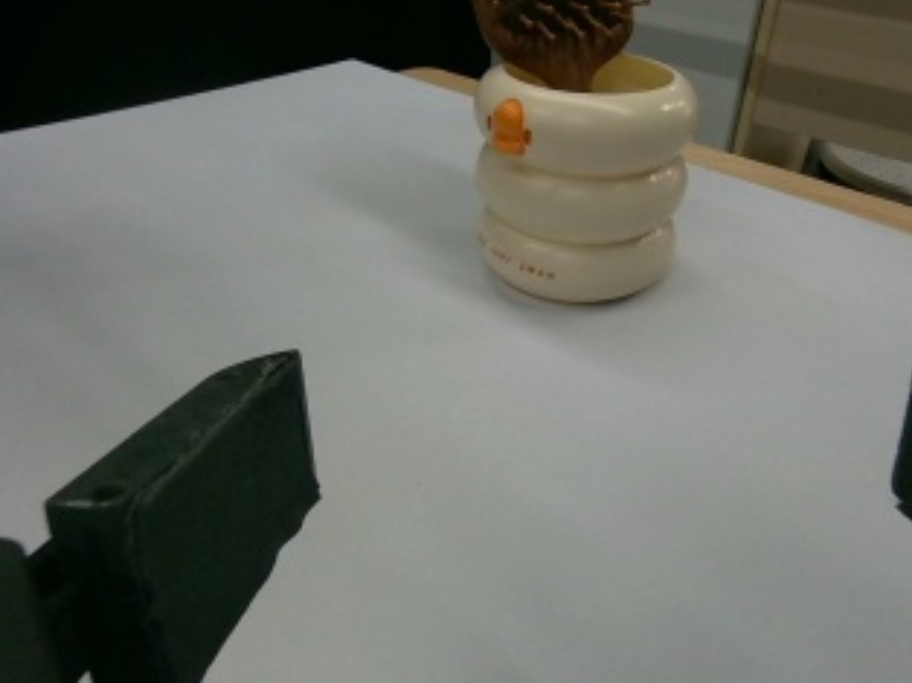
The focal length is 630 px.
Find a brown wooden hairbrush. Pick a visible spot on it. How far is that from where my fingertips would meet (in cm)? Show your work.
Where the fingertips would meet: at (594, 370), depth ≈ 11.2 cm
Brown wooden hairbrush: at (556, 27), depth ≈ 27.7 cm
Forward = object depth - fingertip depth = 27.7 - 11.2 = 16.5 cm
Right of the fingertips ≈ -0.4 cm
Down from the fingertips ≈ -14.1 cm
Total distance = √(forward² + right² + down²) = √(16.5² + (-0.4)² + (-14.1)²) = 21.7 cm
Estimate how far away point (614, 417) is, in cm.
25.0
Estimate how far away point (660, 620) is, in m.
0.183
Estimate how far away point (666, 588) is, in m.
0.192
